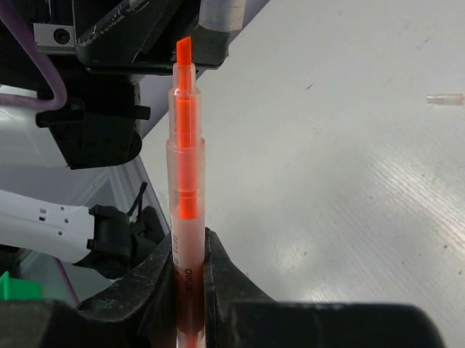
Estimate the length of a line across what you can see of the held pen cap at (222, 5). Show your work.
Physical size ≈ 1.0 cm
Opposite edges: (201, 3), (245, 8)
Apparent size = √((245 − 201)² + (8 − 3)²) = 44 px
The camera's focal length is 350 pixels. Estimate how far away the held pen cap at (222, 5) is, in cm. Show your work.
Depth = focal length × physical size / apparent size = 350 × 1.0 / 44 = 8.0 cm
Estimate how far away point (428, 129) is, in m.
0.382
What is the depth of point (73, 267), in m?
0.732
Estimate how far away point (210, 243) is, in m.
0.121
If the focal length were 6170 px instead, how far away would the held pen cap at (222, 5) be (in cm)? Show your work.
Depth = focal length × physical size / apparent size = 6170 × 1.0 / 44 = 140.2 cm
